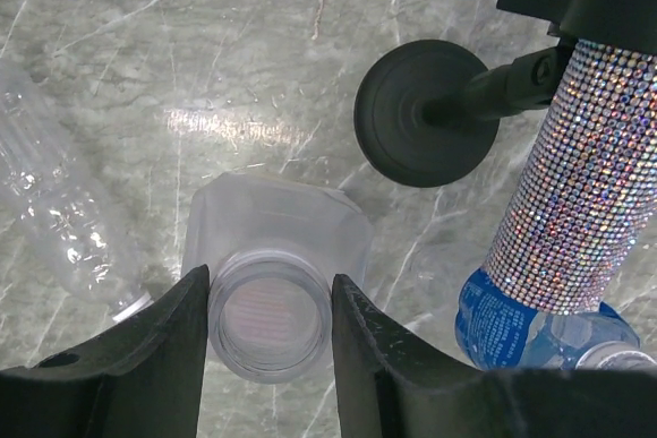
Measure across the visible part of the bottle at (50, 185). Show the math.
Physical size ≈ 7.0 cm
Endpoints: (13, 211), (84, 164)
Apparent size = √((84 − 13)² + (211 − 164)²) = 85 px
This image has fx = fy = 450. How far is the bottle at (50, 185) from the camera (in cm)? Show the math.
Distance from the camera = focal length × physical size / apparent size = 450 × 7.0 / 85 = 37.1 cm
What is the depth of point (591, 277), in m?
0.146
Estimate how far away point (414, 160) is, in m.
0.337
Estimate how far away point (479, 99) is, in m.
0.225
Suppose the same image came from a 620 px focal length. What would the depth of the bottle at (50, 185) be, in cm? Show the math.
Distance from the camera = focal length × physical size / apparent size = 620 × 7.0 / 85 = 51.1 cm
